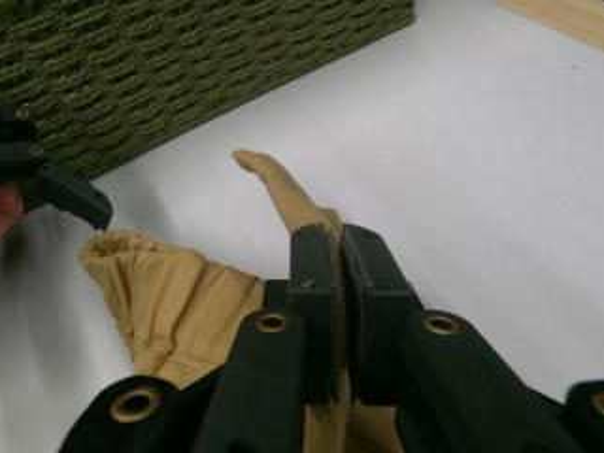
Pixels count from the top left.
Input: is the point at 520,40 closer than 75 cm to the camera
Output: yes
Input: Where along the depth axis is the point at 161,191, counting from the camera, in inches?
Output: 11 in
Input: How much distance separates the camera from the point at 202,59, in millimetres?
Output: 278 mm
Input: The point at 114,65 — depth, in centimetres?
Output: 25 cm
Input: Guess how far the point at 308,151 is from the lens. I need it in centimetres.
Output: 28 cm
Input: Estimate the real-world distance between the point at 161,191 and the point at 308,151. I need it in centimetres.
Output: 10 cm
